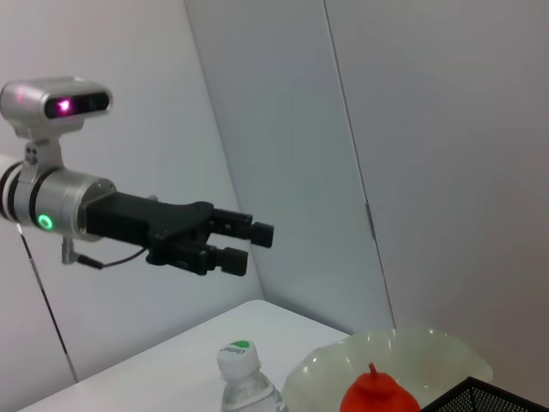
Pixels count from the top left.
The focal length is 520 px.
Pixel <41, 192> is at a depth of 17.1 in.
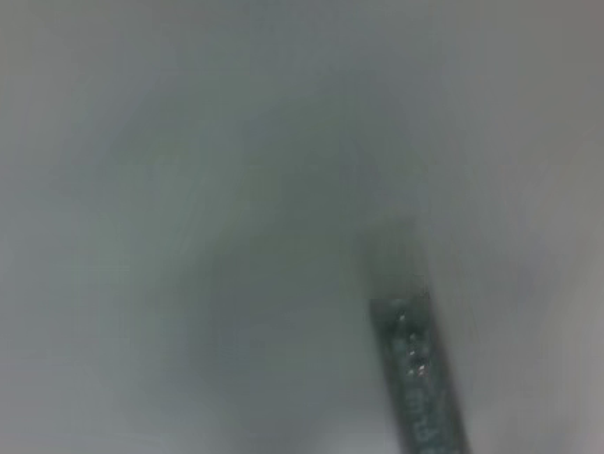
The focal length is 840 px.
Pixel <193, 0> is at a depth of 7.5 in.
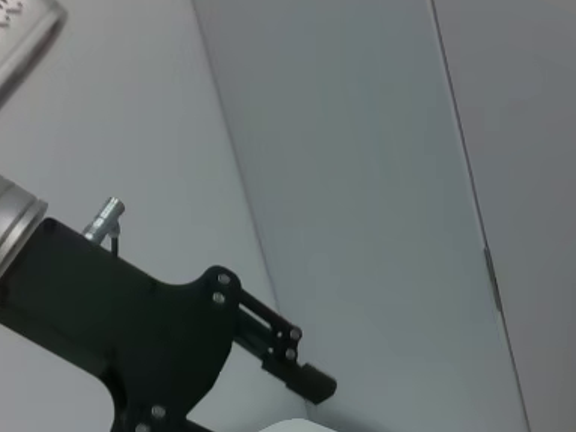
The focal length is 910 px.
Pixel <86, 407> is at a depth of 36.2 in.
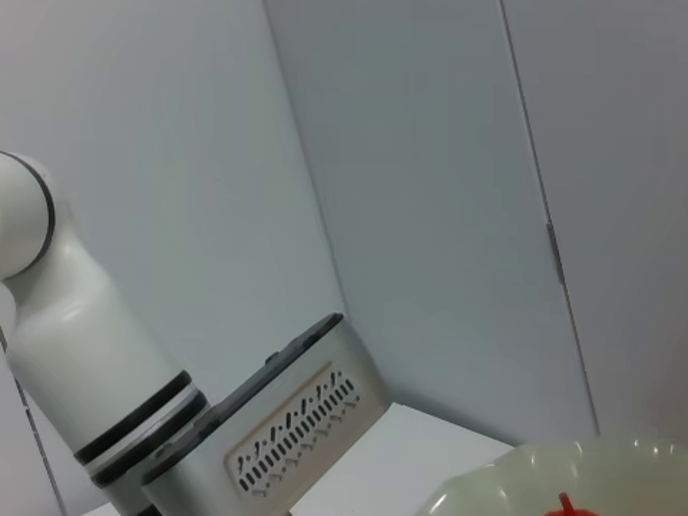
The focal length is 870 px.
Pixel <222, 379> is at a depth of 37.7 in.
